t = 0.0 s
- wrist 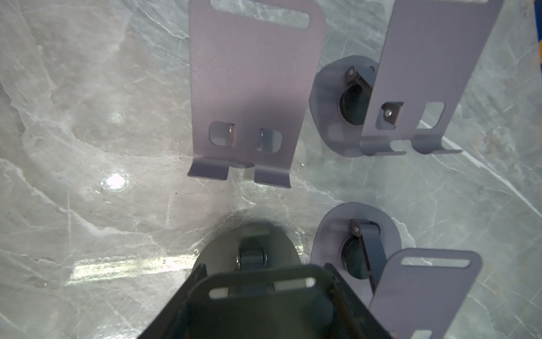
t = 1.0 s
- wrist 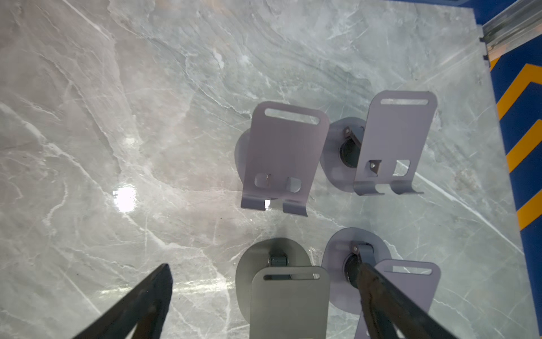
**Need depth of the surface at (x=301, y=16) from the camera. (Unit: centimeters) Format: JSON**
{"estimate_cm": 25.4}

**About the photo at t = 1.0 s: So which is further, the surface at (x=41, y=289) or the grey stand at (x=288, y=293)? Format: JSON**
{"estimate": "surface at (x=41, y=289)"}

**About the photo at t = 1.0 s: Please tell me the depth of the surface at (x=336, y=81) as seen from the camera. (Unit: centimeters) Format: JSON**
{"estimate_cm": 24.6}

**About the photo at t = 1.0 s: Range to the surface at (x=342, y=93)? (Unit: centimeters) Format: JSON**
{"estimate_cm": 24.5}

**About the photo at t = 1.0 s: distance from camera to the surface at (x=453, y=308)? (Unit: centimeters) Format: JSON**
{"estimate_cm": 22.1}

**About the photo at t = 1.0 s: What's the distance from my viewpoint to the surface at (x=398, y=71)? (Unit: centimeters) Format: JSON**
{"estimate_cm": 25.9}

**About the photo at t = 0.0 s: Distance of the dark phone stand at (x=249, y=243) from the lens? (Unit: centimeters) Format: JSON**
{"estimate_cm": 15.1}

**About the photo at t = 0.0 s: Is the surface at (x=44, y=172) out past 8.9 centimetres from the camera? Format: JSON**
{"estimate": true}

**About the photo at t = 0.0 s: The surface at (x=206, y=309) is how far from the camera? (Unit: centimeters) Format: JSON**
{"estimate_cm": 6.7}

